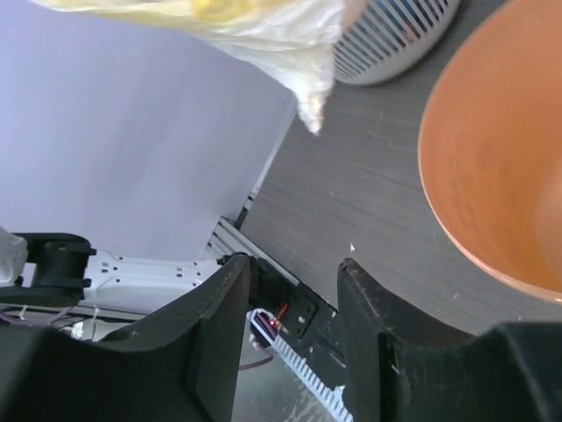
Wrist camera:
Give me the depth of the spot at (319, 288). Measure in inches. 26.0
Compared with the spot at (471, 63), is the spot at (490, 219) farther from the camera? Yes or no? yes
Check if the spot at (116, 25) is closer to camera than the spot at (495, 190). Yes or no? no
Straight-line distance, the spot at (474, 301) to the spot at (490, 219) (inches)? 6.0
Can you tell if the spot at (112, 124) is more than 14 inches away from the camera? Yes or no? yes
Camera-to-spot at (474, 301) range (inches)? 18.2
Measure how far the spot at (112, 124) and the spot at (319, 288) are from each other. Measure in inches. 20.0
